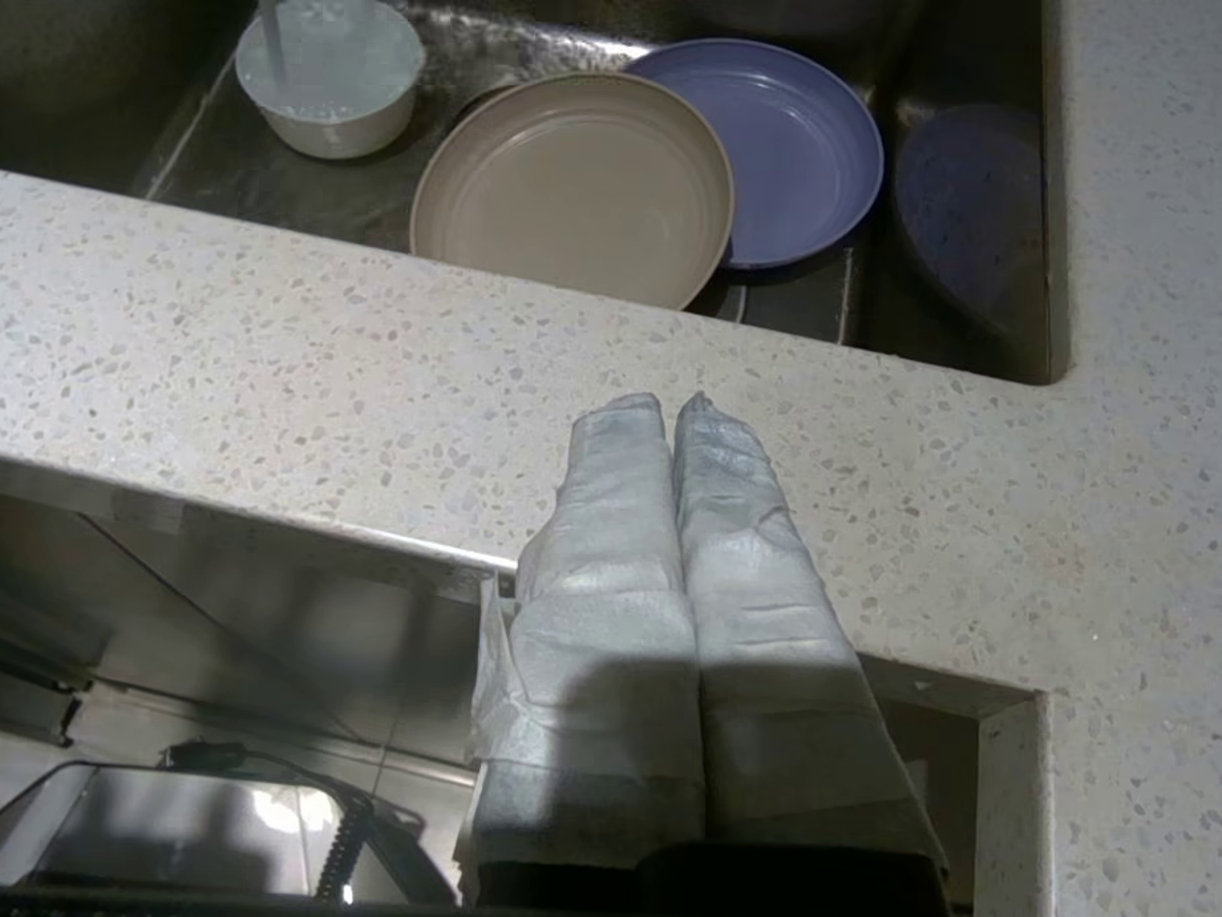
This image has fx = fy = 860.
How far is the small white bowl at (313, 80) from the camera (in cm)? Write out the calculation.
Real size ~ 11.2 cm
Edge pixels: (238, 80), (417, 80)
Size in pixels = 417 - 238 = 179 px
Depth = focal length * real size / size in pixels = 860 * 11.2 / 179 = 53.8 cm
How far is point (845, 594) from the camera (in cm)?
23.4
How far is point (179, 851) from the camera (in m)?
0.71
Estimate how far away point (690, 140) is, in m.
0.50
